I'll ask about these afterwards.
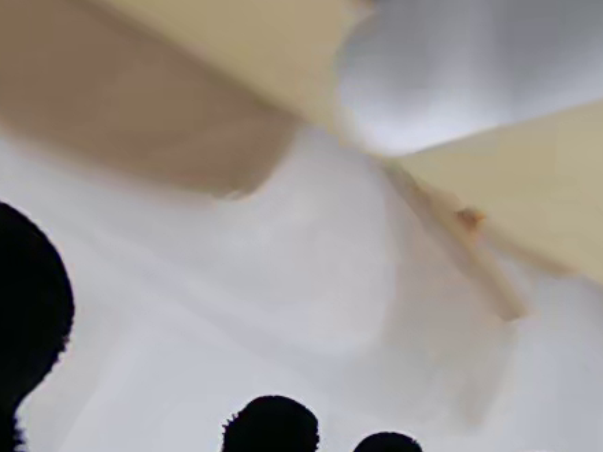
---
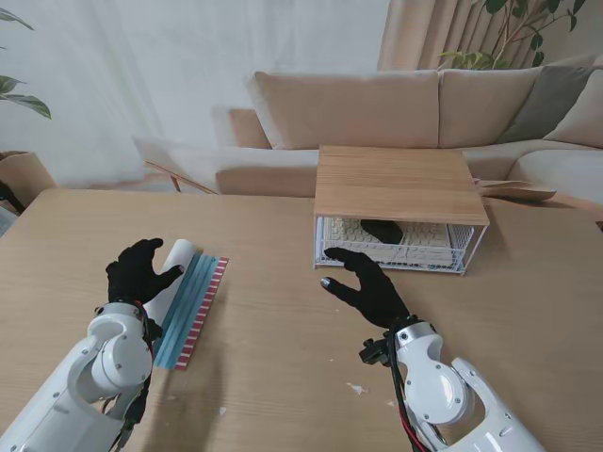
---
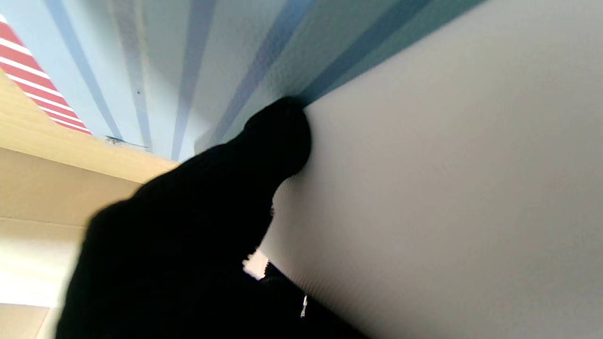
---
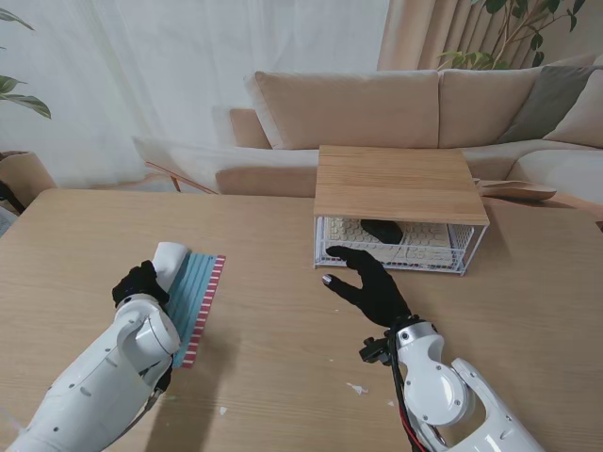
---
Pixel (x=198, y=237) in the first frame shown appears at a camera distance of 48.6 cm.
